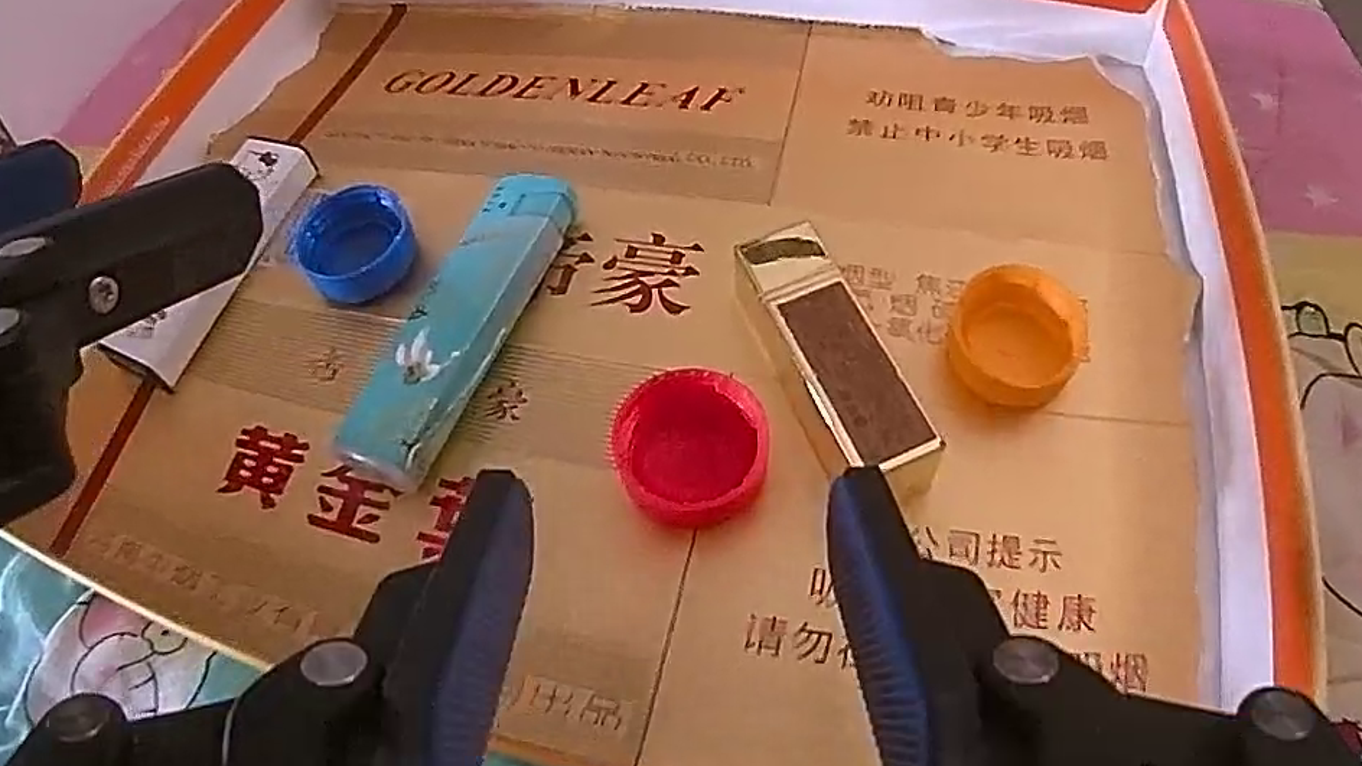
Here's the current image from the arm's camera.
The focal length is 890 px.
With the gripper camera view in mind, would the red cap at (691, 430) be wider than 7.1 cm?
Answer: Nope.
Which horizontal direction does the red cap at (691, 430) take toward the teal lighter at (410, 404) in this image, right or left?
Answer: Left.
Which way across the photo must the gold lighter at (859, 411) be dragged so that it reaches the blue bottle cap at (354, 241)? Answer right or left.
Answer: Left.
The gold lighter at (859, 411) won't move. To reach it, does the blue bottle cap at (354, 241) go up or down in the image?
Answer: Down.
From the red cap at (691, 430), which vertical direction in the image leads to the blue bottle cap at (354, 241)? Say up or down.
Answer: Up.
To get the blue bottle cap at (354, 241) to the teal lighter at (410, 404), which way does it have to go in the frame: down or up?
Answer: Down.
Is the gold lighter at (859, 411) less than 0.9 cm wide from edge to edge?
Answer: Nope.
